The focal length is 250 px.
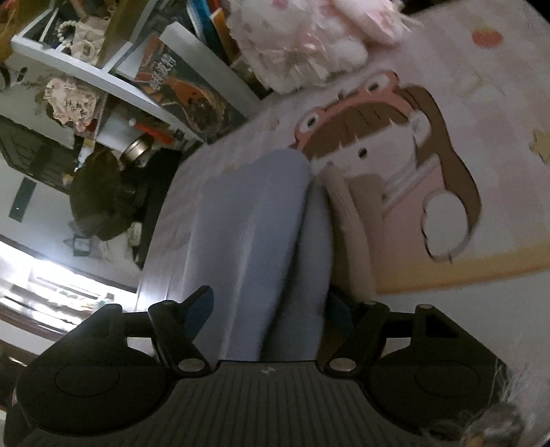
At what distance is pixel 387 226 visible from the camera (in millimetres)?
166

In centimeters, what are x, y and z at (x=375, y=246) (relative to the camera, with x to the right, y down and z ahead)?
(7.6, 1.2, 16.7)

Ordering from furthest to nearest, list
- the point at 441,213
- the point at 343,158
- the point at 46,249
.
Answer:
the point at 46,249 → the point at 343,158 → the point at 441,213

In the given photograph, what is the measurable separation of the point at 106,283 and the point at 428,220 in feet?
9.534

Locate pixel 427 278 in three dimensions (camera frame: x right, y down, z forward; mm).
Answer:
(98, 30, 131)

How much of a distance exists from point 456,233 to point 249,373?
142 mm

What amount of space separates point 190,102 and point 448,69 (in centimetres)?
42.1

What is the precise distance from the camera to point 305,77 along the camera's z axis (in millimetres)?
284

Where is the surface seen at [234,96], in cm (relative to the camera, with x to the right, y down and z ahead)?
(-5.3, -22.5, 39.5)

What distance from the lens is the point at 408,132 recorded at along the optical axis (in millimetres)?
174

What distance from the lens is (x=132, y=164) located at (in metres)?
0.738

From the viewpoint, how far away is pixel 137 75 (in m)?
0.405

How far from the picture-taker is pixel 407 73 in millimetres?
189

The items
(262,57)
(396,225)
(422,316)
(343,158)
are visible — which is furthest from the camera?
(262,57)

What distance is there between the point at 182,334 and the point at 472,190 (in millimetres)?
173

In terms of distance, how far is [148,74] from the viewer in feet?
1.284

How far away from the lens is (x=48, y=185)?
6.342 feet

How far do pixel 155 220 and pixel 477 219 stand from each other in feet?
2.269

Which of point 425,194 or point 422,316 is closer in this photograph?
point 422,316

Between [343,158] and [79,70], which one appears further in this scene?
[79,70]

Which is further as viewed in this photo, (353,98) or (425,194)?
(353,98)

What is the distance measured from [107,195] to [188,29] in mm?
527

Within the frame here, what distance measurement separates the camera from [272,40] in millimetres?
250
